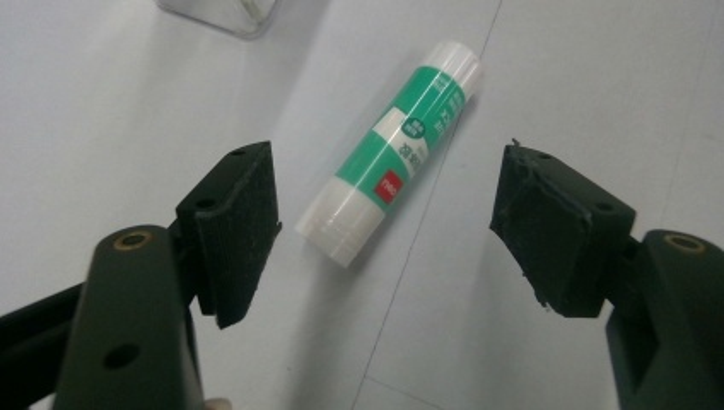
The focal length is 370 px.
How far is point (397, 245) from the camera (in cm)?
15.5
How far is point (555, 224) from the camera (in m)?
0.083
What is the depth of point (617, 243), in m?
0.075
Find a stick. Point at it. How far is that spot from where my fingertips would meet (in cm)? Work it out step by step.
Where the fingertips would meet: at (378, 189), depth ≈ 10.8 cm
Stick: at (393, 161), depth ≈ 13.7 cm
Ahead = object depth - fingertip depth = 13.7 - 10.8 = 2.9 cm
Right of the fingertips ≈ 0.7 cm
Down from the fingertips ≈ -1.2 cm
Total distance = sqrt(ahead^2 + right^2 + down^2) = sqrt(2.9^2 + 0.7^2 + (-1.2)^2) = 3.2 cm
